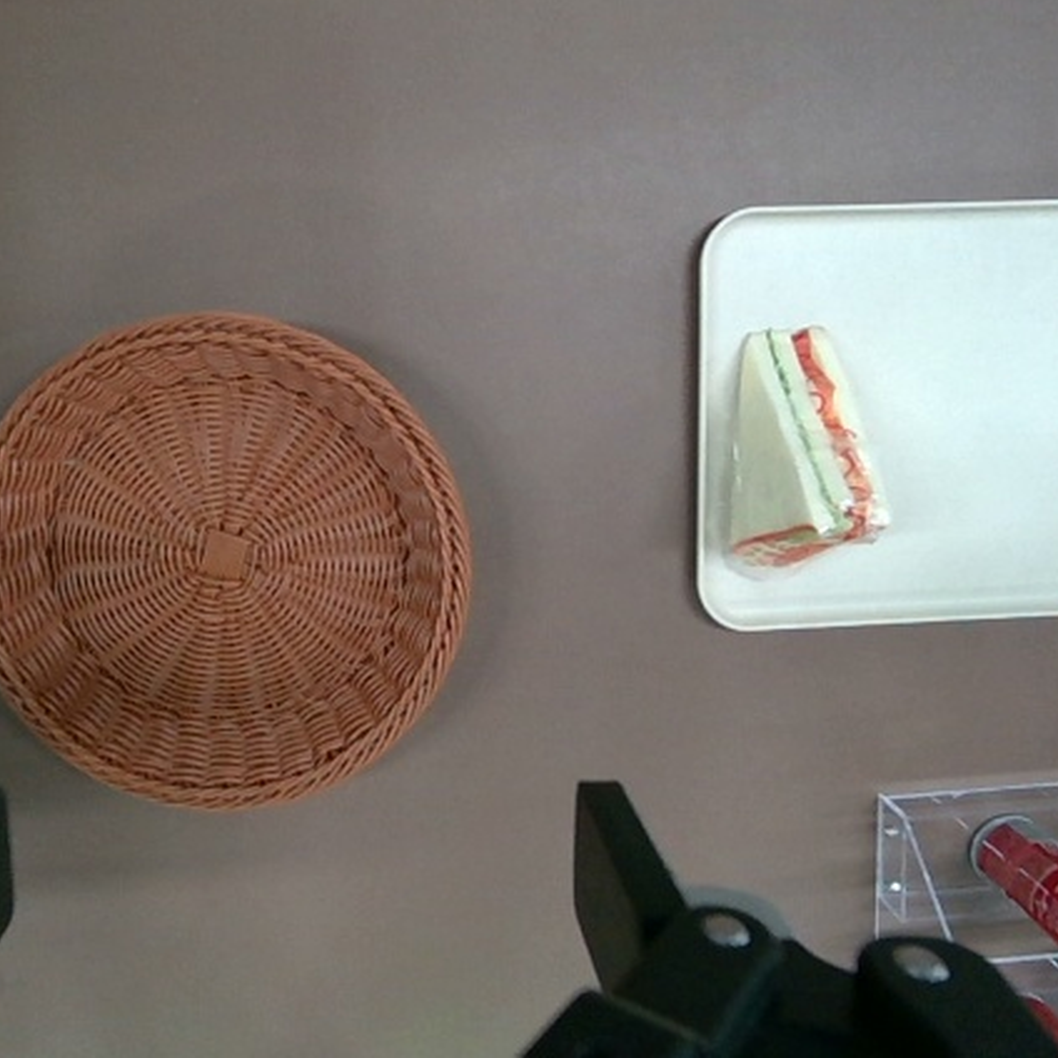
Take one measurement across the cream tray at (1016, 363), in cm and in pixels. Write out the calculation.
Real span ≈ 26.6 cm
Opposite edges: (947, 205), (959, 619)
Apparent span = √((959 - 947)² + (619 - 205)²) = 414 px
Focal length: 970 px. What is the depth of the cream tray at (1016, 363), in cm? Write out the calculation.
Distance = focal length × real span / apparent span = 970 × 26.6 / 414 = 62.3 cm
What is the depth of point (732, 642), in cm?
63.4
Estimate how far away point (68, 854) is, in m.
0.638
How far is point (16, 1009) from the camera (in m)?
0.653
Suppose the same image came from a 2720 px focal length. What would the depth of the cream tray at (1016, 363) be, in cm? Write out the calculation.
Distance = focal length × real span / apparent span = 2720 × 26.6 / 414 = 174.8 cm
